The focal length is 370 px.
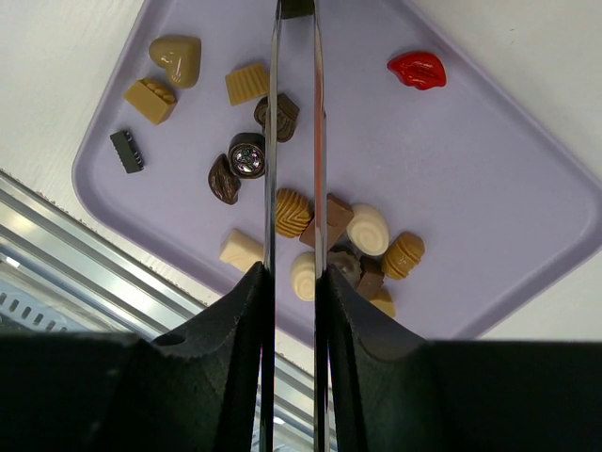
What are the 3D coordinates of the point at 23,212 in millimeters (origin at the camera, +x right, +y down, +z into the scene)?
(-206, -10, 270)

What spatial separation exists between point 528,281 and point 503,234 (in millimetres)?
46

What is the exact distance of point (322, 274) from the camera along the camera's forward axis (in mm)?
137

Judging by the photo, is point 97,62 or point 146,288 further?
point 146,288

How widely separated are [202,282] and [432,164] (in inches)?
7.08

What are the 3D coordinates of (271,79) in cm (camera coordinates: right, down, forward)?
(-1.7, -8.0, 20.2)

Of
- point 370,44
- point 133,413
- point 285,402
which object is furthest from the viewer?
point 285,402

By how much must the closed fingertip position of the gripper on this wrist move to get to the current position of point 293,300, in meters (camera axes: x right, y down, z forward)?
(-0.005, 0.041, 0.140)

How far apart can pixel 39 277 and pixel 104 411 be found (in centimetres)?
33.2

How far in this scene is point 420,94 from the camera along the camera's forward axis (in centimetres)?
21.1

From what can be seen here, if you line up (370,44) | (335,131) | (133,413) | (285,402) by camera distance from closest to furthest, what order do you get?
1. (133,413)
2. (370,44)
3. (335,131)
4. (285,402)

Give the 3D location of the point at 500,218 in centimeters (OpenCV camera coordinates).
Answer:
(13.3, -0.4, 24.5)

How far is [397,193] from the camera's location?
241 millimetres

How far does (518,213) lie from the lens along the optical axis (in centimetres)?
24.2

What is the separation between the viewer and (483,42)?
0.20m

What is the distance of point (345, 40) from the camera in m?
0.20

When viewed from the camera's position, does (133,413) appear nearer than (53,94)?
Yes

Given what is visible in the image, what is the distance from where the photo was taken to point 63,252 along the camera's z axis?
285 mm

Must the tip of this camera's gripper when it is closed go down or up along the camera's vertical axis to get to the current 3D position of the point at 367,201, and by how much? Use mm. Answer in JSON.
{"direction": "up", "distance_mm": 34}

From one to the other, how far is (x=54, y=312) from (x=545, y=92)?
1.302ft

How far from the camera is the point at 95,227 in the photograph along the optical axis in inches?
10.75

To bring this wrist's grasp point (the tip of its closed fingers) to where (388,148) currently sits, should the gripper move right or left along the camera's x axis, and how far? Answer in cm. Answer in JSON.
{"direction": "right", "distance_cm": 5.6}

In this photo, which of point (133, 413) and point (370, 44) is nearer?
point (133, 413)

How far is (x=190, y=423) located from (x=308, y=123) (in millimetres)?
199

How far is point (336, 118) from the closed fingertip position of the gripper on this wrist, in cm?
11.1

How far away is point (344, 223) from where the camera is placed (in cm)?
23.8

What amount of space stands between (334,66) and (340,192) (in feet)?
0.25
